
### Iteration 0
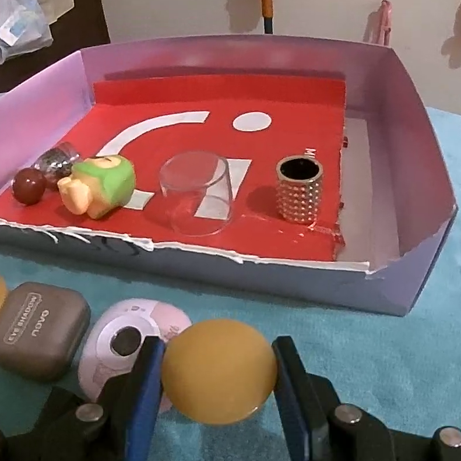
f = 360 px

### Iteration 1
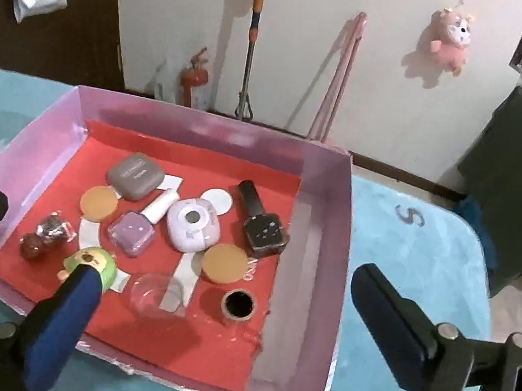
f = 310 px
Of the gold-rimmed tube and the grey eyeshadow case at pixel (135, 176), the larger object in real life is the grey eyeshadow case.
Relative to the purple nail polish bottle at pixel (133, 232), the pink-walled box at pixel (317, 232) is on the right in the image.
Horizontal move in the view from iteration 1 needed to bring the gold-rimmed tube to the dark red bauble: left.
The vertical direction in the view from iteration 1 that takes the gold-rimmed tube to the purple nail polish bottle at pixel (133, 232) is up.
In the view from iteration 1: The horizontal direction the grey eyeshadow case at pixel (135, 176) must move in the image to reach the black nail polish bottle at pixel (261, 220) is right.
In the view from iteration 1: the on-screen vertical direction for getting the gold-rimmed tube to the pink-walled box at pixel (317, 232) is up
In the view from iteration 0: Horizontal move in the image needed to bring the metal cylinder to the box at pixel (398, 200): right.
